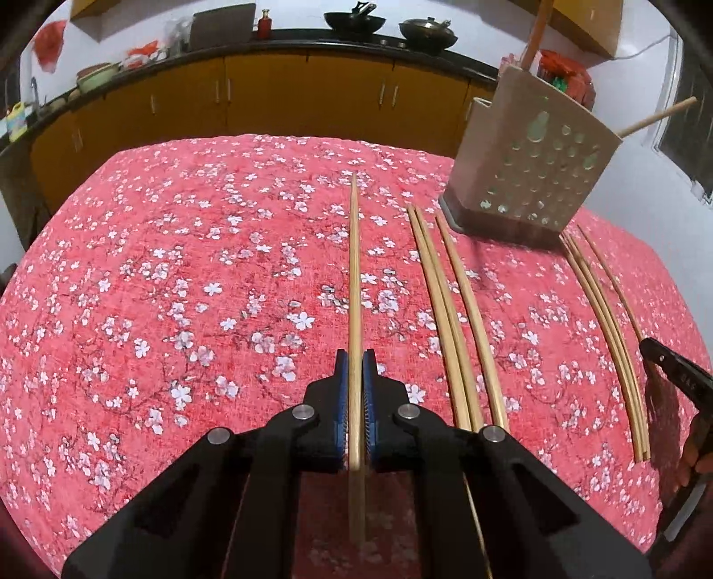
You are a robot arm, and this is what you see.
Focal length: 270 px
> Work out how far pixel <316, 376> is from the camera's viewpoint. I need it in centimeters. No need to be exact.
About 12 centimeters from the camera.
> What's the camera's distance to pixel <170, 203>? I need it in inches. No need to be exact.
8 inches.
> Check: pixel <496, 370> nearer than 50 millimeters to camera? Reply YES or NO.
NO
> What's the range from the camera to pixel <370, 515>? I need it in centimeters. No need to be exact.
Close to 9 centimeters.
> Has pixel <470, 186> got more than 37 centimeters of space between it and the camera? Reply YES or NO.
NO
